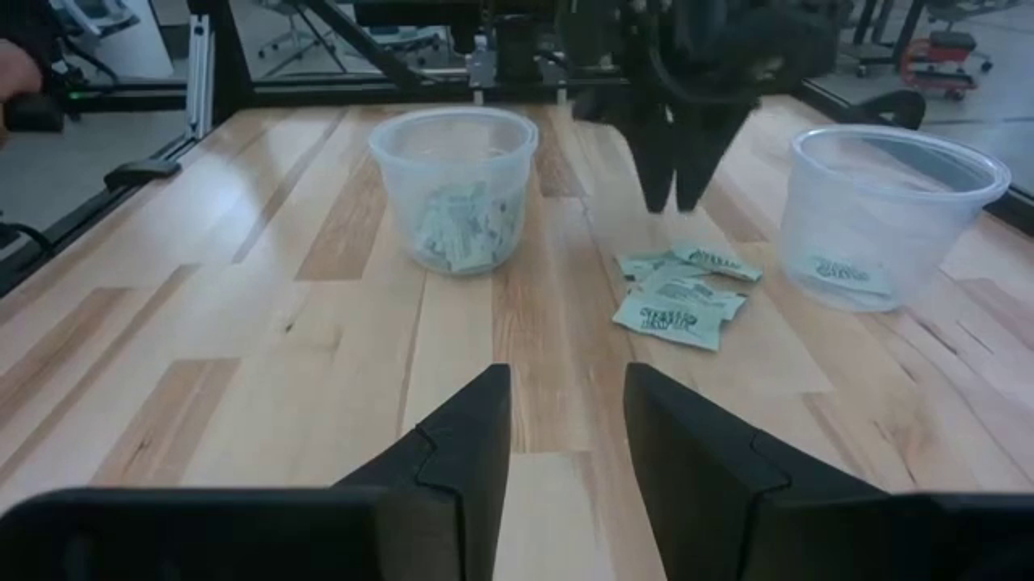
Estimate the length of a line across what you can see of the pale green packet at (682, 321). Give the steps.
Actual size ~ 5.9 cm
Edge pixels: (620, 307), (719, 330)
Size in the image = sqrt((719 - 620)**2 + (330 - 307)**2) = 102 px
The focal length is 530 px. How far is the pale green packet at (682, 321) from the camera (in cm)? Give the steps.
Depth = focal length * actual size / size in the image = 530 * 5.9 / 102 = 30.7 cm
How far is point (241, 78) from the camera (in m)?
0.659
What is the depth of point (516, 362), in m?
0.288
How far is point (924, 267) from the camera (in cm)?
28.6
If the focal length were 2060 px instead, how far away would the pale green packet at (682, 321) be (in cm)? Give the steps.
Depth = focal length * actual size / size in the image = 2060 * 5.9 / 102 = 119.2 cm
